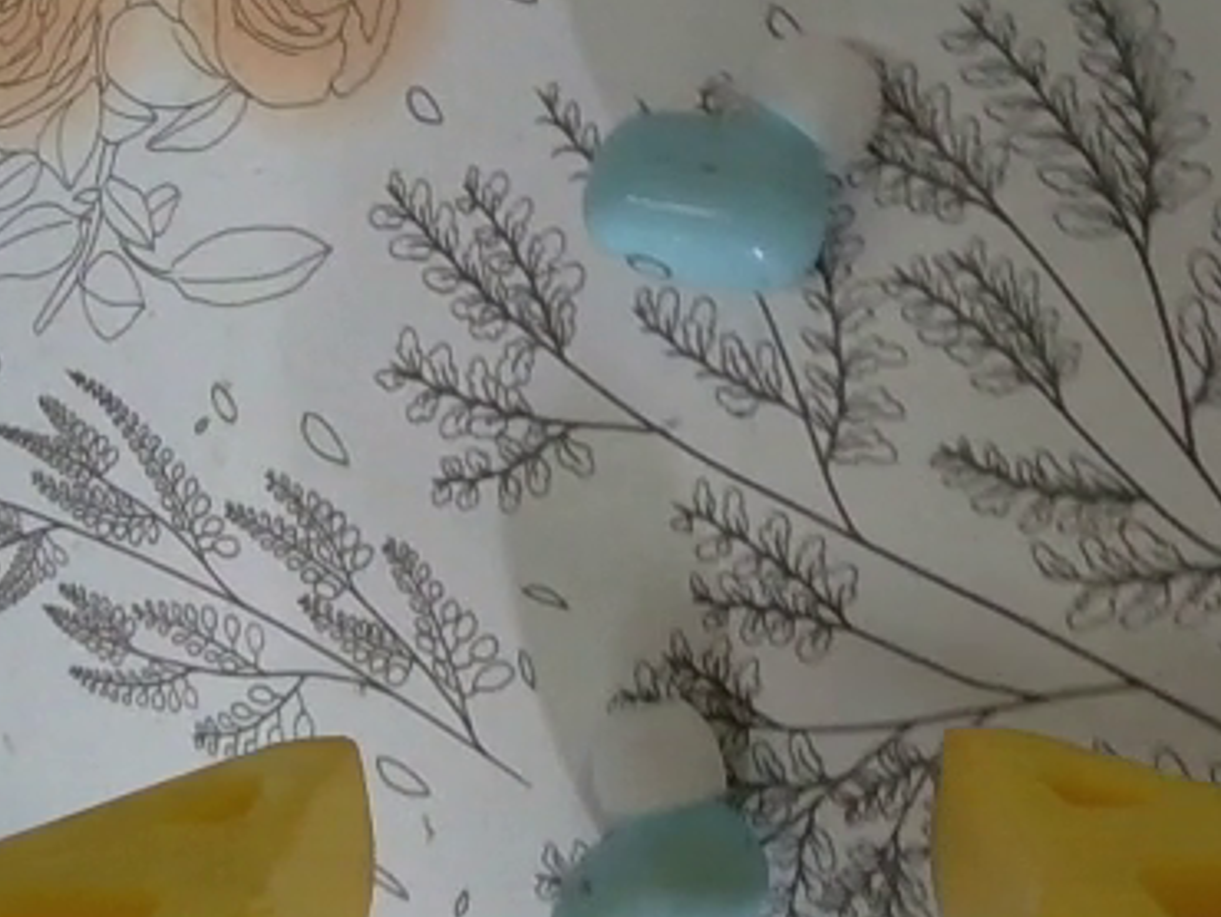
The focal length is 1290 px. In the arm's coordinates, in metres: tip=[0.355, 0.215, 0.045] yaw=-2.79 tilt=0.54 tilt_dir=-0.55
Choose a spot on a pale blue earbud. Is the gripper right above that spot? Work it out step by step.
Pale blue earbud: at (664, 888)
Going straight down, the gripper lands at: (763, 672)
Offset right in the image ≈ -0.006 m
Offset up in the image ≈ -0.016 m
Image right, in the arm's axes = (cos(yaw), sin(yaw)) = (cos(-2.79), sin(-2.79)) = (-0.939, -0.344)
Image up, in the arm's axes = (-sin(yaw), cos(yaw)) = (0.344, -0.939)
Move = offset right · image right + offset up · image up = -0.006 · (-0.939, -0.344) + (-0.016) · (0.344, -0.939) = (0.000, 0.017) m
Target = tip + move = (0.355, 0.215) + (0.000, 0.017) = (0.355, 0.232) m
Distance to move = √(0.000² + 0.017²) = 0.017 m
Lined up (within 0.02 m)? 0.017 < 0.02, so yes
